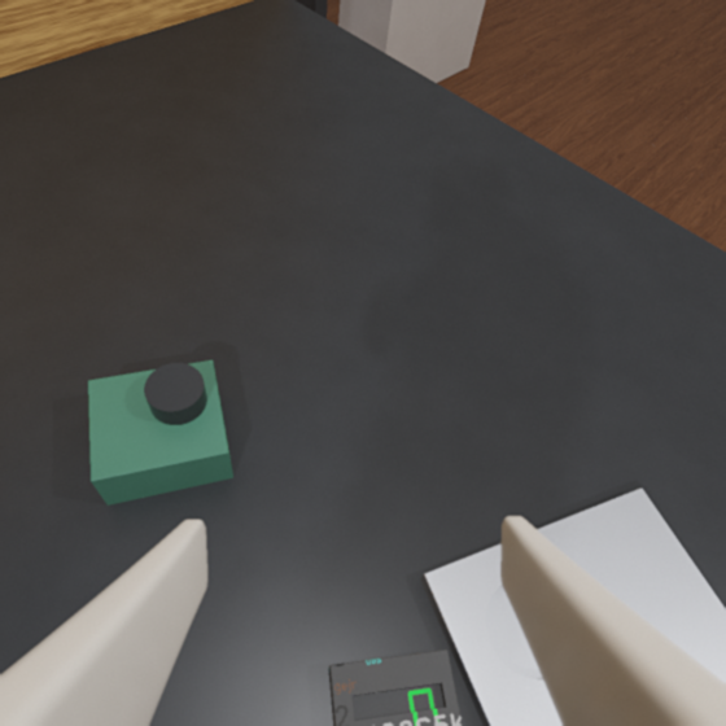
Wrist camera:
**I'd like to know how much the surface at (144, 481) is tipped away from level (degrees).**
90 deg

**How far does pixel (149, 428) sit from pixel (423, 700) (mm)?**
211 millimeters

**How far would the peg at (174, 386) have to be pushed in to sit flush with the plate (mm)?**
17 millimeters

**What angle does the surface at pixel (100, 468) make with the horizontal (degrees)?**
0 deg

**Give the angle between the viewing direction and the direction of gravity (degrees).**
36 deg

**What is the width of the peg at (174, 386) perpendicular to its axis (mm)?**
34 millimeters

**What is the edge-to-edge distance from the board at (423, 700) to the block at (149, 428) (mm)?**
124 millimeters

